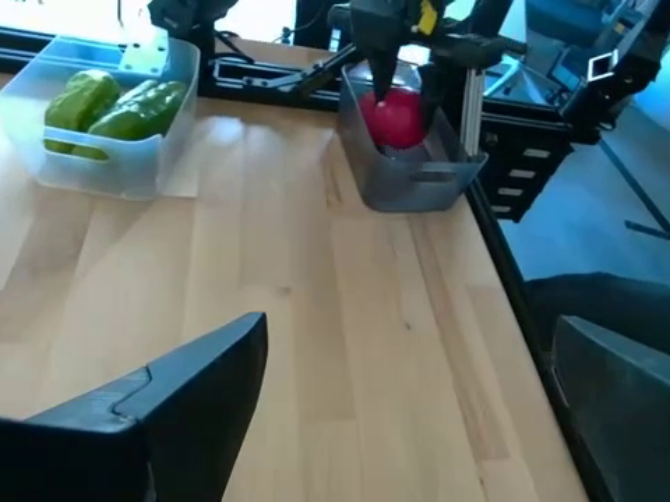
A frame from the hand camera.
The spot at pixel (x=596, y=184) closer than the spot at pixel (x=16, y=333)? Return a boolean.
false
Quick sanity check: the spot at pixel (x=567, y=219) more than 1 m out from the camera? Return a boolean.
true
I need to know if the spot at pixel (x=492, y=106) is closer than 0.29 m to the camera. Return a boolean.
false
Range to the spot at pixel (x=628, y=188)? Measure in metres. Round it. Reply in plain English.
It's roughly 2.1 m from the lens.
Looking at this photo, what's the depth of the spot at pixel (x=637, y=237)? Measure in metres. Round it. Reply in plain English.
I'd estimate 1.9 m.
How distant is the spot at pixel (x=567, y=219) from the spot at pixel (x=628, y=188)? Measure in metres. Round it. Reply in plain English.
I get 0.5 m.
